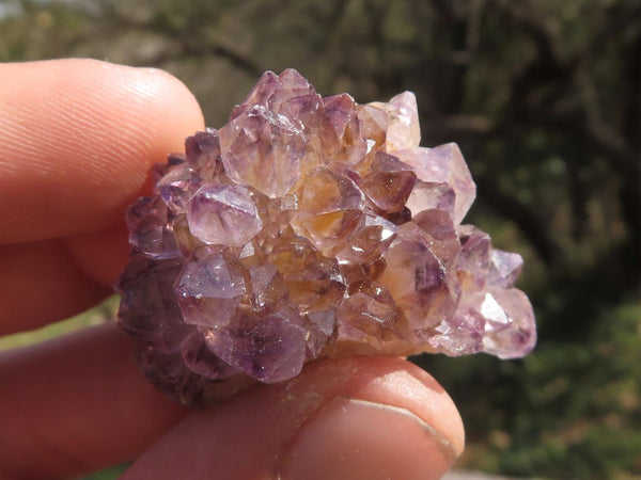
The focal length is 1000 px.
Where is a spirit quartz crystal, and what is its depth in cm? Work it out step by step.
Pixel: (311, 245)
Edge pixels: (131, 255), (516, 255)
Size in pixels = 516 - 131 = 385 px
Real size ≈ 3.6 cm
Depth = focal length * real size / size in pixels = 1000 * 3.6 / 385 = 9.4 cm
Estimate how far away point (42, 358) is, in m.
0.123
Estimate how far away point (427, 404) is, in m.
0.096
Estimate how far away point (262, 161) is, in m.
0.089
